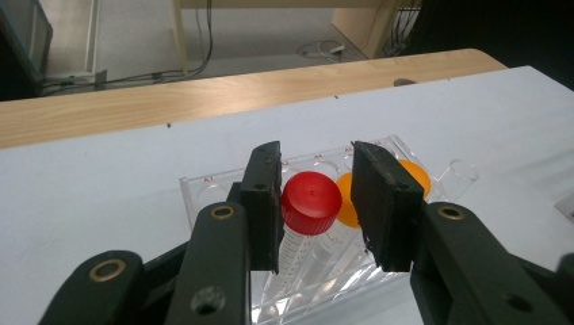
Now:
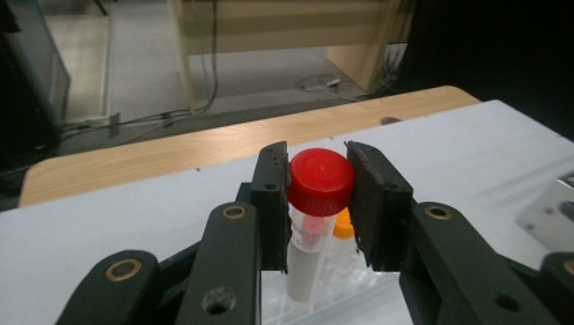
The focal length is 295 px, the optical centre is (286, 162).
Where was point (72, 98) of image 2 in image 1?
[54, 51]
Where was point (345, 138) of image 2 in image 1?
[353, 98]
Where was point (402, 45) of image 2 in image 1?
[414, 12]
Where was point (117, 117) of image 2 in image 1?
[103, 74]
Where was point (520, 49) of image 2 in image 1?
[550, 15]
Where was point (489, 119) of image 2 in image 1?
[520, 87]
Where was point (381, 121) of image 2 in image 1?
[394, 82]
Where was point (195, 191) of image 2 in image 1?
[163, 151]
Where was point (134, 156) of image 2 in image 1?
[94, 106]
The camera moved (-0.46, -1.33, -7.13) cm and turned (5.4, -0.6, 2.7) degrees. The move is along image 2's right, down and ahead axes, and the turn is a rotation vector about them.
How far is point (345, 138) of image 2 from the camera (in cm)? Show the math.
Same point in image 1: (353, 98)
Lens distortion: small
With the camera's turn undone = (353, 98) rotated by (-5.4, 0.6, -2.7) degrees = (353, 123)
Shift in y = 123 − 138 = -15 px
Pixels from centre = 123 − 162 = -39 px
Depth = (focal length × move down − pixels from centre × move ahead) ÷ shift = (295 × (-1.33) − (-39) × (-7.13)) ÷ (-15) = (-392.35 − 278.07) ÷ (-15) = -670.42 ÷ (-15) = 44.7 cm
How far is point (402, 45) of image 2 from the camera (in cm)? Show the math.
Same point in image 1: (414, 12)
Lens distortion: small
With the camera's turn undone = (414, 12) rotated by (-5.4, 0.6, -2.7) degrees = (406, 39)
Shift in y = 39 − 45 = -6 px, too small to triangulate
Depth by eye ≈ 178.0 cm
